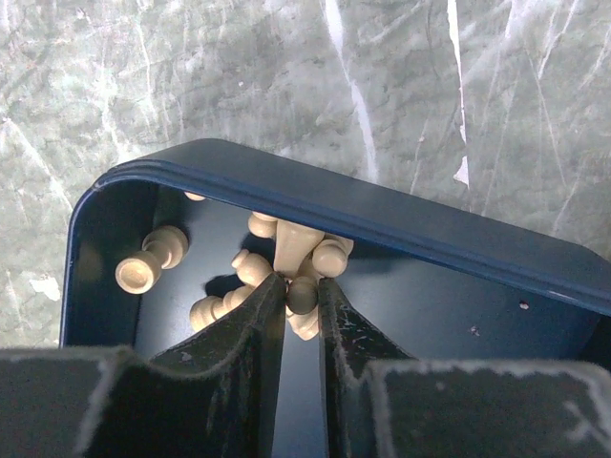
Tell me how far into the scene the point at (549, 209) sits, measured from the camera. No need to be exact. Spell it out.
One hundred fifty-two millimetres.
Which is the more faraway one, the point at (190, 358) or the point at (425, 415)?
The point at (190, 358).
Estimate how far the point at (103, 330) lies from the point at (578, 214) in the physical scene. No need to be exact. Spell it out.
One hundred seventy-nine millimetres.
